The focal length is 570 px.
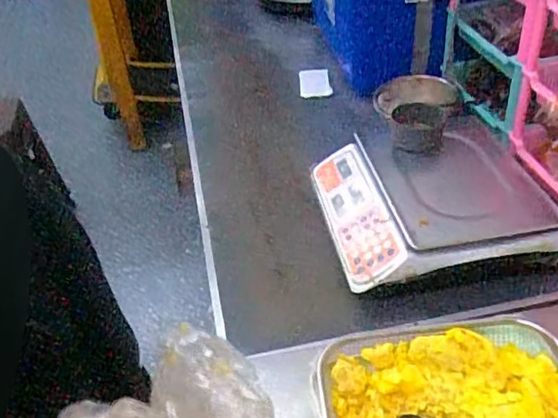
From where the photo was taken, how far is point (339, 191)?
3.140ft

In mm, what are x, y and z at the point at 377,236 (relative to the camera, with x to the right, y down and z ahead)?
(151, 42, 873)

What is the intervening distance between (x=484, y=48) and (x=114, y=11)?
1.446 m

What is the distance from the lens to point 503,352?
694 millimetres

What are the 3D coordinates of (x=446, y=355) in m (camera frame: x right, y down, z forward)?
(0.202, 0.177, 0.689)

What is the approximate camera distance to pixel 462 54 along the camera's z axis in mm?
1130

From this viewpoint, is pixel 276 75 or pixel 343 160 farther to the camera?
pixel 276 75

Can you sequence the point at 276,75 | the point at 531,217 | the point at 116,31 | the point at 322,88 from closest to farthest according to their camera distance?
the point at 531,217, the point at 322,88, the point at 276,75, the point at 116,31

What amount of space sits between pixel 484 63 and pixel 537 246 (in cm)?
42.1

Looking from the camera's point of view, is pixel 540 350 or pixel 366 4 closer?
pixel 540 350

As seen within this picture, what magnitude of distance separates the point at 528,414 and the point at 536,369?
0.062m

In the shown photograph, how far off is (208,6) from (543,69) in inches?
43.22

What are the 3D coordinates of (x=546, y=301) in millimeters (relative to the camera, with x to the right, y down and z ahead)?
(384, 133, 823)

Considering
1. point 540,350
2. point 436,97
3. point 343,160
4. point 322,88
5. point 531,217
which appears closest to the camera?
point 540,350

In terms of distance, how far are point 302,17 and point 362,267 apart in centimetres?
92.0

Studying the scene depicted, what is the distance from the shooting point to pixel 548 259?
0.825m

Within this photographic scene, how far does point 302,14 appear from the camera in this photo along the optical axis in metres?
1.532

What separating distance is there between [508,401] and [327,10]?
37.37 inches

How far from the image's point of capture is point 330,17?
131.0 cm

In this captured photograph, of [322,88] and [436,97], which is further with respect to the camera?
[322,88]

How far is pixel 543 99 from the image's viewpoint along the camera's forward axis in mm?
908

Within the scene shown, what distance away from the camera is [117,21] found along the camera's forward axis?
2055 millimetres

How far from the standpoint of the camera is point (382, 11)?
1.215 metres
